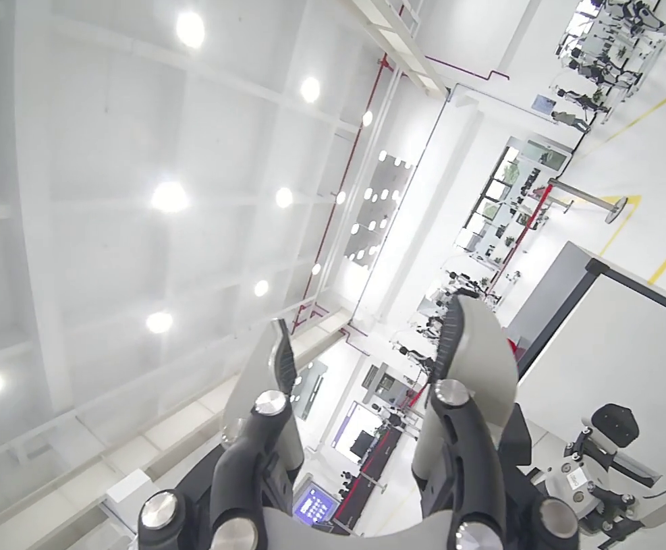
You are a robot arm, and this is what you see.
distance camera the spot at pixel 594,380
A: 0.584 m
B: 1.130 m

A

Along the viewing direction, how far away is the spot at pixel 559,326?
A: 0.329 m
B: 0.615 m

B

Give the 3D distance separating the spot at pixel 581,326 and the spot at pixel 594,380.
A: 0.064 m
B: 0.036 m
C: 0.114 m

C

distance camera the spot at pixel 640,323
A: 0.542 m
B: 0.312 m

A

Would you say the spot at pixel 599,368 sits under 0.38 m away from the camera?
A: No
B: Yes

A

Find the distance between the spot at pixel 658,384 and the camera.
A: 0.534 m
B: 0.381 m
C: 0.748 m
D: 1.049 m

A

